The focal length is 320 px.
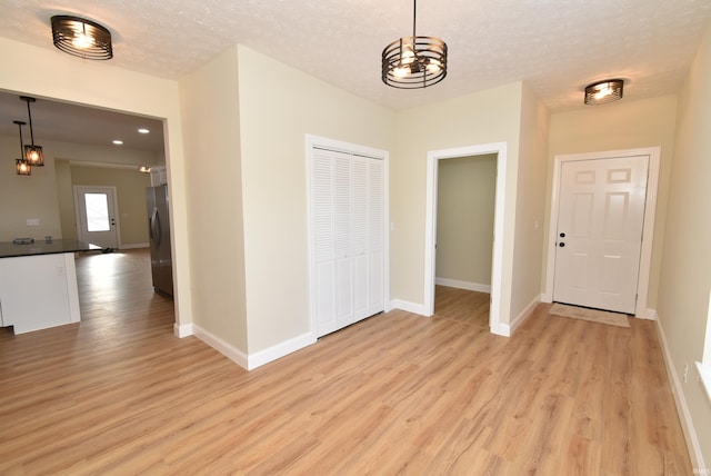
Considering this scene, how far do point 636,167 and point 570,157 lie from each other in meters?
0.71

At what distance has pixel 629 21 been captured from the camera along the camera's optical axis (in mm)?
2203

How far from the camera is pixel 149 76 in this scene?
3.12 m

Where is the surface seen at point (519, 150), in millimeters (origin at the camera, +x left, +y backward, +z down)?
(-1704, -3326, -907)

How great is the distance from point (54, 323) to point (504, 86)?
5792mm

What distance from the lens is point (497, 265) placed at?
3562 millimetres

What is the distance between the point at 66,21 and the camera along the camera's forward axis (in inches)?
84.2

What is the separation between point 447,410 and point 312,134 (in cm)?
267

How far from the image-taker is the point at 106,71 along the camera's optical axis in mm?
2859

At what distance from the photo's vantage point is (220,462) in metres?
1.84

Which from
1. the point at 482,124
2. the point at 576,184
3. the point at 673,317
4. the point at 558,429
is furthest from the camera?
the point at 576,184

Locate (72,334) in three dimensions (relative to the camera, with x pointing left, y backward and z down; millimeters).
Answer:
(3191, -3609, 1085)

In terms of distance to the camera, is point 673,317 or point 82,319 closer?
point 673,317

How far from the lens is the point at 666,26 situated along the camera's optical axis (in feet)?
7.38

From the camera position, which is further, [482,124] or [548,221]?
[548,221]

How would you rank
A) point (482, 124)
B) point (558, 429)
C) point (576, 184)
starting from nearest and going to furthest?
point (558, 429) < point (482, 124) < point (576, 184)

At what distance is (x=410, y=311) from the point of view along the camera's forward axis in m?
4.34

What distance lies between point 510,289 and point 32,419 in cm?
418

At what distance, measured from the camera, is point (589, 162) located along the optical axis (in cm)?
425

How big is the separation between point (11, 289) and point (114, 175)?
808cm

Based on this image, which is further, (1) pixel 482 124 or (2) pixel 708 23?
(1) pixel 482 124

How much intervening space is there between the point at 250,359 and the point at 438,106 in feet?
11.3

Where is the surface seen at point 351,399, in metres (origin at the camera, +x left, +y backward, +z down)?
(0.03, -2.42, 1.23)
